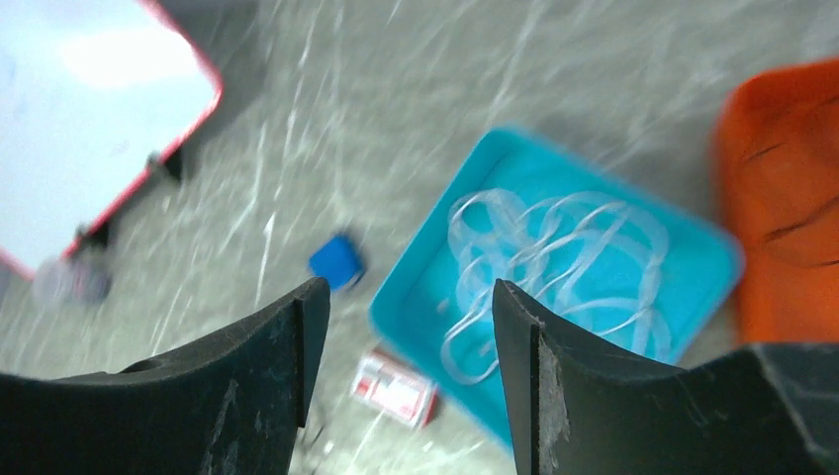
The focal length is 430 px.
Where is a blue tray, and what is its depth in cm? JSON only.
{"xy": [516, 163], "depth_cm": 35.9}
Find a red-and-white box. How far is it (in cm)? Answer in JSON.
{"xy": [392, 388], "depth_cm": 35.4}
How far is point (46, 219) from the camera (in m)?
0.542
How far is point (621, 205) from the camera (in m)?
0.303
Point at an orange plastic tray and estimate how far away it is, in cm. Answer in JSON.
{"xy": [776, 141], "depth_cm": 28.9}
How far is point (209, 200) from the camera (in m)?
0.505
